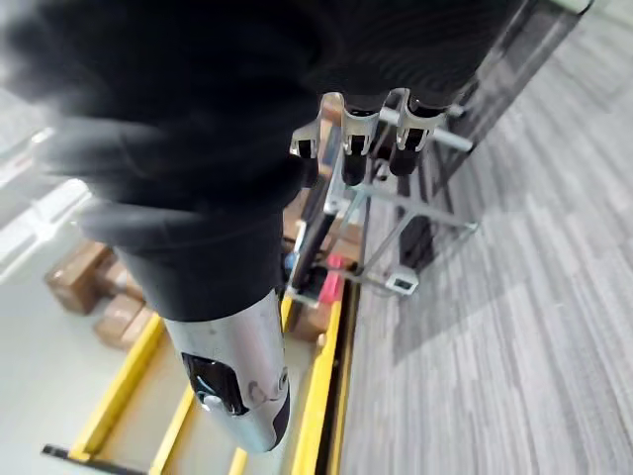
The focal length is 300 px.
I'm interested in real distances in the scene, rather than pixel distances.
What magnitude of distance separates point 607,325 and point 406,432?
2.926 feet

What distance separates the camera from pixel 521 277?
0.975 metres

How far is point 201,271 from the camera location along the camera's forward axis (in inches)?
2.67

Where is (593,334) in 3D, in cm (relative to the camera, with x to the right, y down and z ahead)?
(67.8, 20.5, 70.9)

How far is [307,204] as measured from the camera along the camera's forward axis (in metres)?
1.492

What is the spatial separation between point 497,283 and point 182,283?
122.1 cm

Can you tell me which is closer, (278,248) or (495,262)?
(278,248)

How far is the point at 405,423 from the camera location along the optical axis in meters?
1.309

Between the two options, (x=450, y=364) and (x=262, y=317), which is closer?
(x=262, y=317)

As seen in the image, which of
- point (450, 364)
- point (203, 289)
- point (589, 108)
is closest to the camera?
point (203, 289)

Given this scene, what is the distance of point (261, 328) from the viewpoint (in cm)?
10.3

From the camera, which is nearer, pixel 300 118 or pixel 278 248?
pixel 300 118

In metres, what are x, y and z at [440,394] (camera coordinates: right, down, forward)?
(0.504, 0.557, 1.153)

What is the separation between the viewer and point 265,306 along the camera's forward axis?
0.318 feet

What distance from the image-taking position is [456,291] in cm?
128.3

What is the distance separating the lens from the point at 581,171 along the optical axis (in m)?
0.890

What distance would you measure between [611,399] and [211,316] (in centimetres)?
91.0

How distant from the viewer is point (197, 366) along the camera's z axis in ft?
0.367

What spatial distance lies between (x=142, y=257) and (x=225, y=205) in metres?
0.025

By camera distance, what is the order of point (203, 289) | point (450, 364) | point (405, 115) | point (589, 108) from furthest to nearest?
point (450, 364), point (589, 108), point (405, 115), point (203, 289)

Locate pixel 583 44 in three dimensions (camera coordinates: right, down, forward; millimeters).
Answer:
(965, -722, 1031)

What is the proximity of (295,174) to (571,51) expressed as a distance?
157.1 cm
